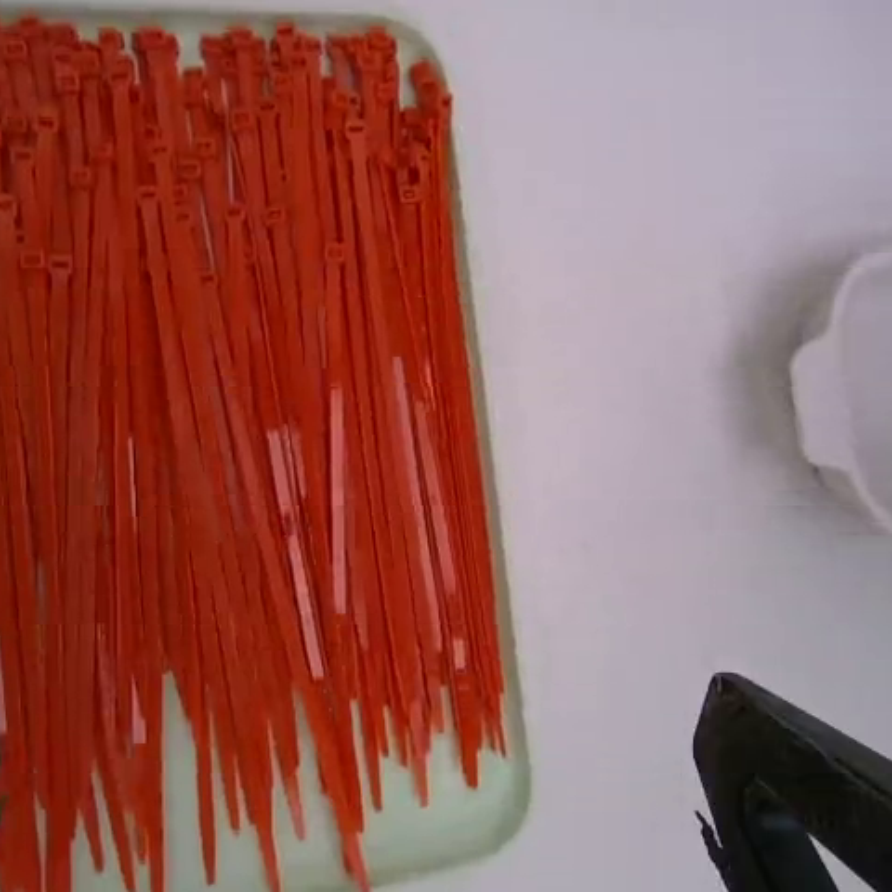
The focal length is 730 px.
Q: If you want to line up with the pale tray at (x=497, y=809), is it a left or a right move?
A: right
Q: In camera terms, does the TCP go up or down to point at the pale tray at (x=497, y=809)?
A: down
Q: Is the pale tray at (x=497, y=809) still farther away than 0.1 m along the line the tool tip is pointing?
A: Yep.
